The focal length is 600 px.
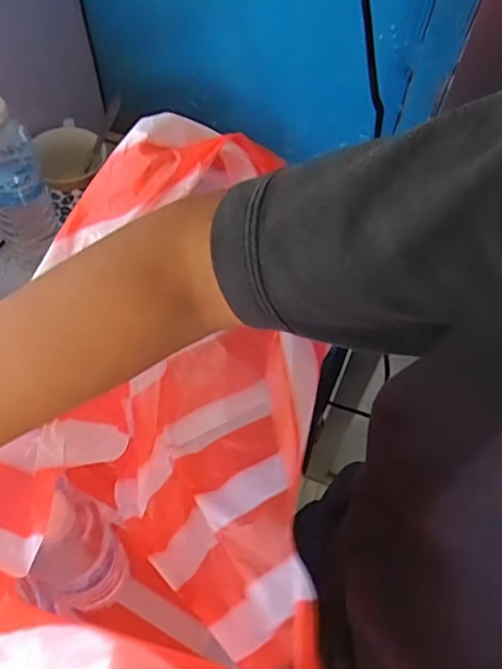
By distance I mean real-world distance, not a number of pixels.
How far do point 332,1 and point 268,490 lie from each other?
475 millimetres

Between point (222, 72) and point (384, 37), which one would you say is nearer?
point (384, 37)

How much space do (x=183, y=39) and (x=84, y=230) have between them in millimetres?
460

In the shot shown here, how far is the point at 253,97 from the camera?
72.7 centimetres

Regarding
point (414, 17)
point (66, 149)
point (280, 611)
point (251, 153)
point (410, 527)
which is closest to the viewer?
point (280, 611)

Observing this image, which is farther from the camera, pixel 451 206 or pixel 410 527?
pixel 410 527

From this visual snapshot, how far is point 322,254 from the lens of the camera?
23.5cm

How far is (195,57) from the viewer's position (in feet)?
2.356

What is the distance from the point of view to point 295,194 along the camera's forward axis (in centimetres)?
24.8

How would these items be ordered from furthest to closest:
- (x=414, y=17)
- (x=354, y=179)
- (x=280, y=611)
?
(x=414, y=17)
(x=280, y=611)
(x=354, y=179)

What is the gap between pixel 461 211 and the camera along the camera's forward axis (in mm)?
204

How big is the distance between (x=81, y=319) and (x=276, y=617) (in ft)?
0.579

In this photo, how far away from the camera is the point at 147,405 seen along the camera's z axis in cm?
35.1

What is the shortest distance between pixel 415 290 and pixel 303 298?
0.047 m

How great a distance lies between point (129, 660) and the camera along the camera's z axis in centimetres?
19.0

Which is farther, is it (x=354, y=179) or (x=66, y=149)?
(x=66, y=149)

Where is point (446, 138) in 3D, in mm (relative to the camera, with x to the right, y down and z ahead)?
(72, -73, 222)

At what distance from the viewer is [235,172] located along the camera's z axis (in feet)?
1.115

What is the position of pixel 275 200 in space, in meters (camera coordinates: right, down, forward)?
(0.010, -0.056, 0.253)

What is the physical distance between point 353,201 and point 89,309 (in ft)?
0.408

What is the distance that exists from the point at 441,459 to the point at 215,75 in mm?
563

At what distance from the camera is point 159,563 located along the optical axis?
37.7 cm

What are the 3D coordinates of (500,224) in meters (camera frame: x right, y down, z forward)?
(0.084, -0.037, 0.200)
